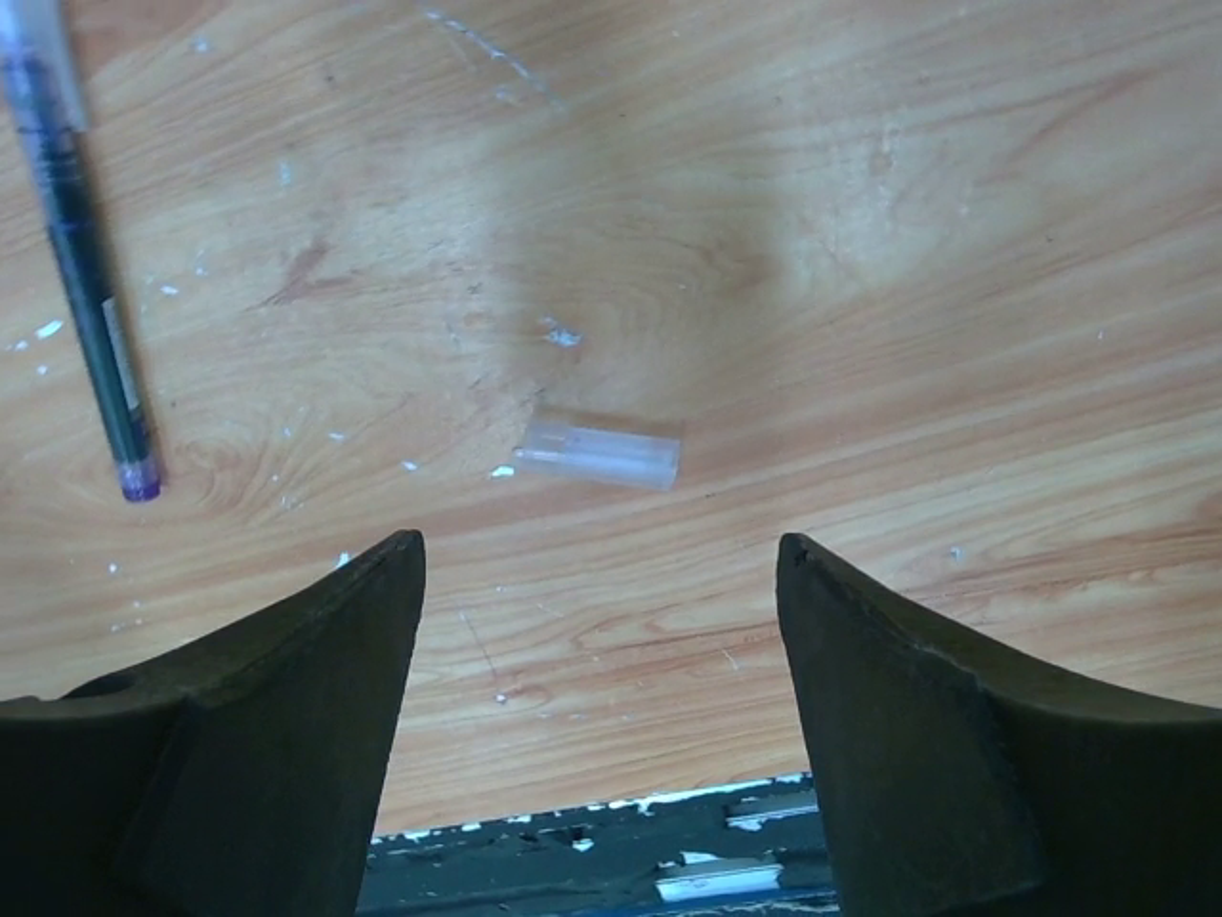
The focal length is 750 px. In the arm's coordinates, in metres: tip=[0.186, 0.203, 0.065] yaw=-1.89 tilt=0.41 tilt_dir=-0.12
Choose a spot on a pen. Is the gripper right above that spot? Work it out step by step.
Pen: pixel (35, 58)
Going straight down, the gripper lands at: (599, 436)
Error right in the picture ≈ -0.121 m
Error up in the picture ≈ 0.089 m
Picture right, in the arm's axes = (cos(yaw), sin(yaw)) = (cos(-1.89), sin(-1.89)) = (-0.314, -0.949)
Picture up, in the arm's axes = (-sin(yaw), cos(yaw)) = (0.949, -0.314)
Move = error right · picture right + error up · picture up = -0.121 · (-0.314, -0.949) + 0.089 · (0.949, -0.314) = (0.122, 0.087) m
Target = tip + move = (0.186, 0.203) + (0.122, 0.087) = (0.308, 0.290) m
Distance to move = √(0.122² + 0.087²) = 0.150 m
Lined up (within 0.02 m)? 0.150 ≥ 0.02, so no
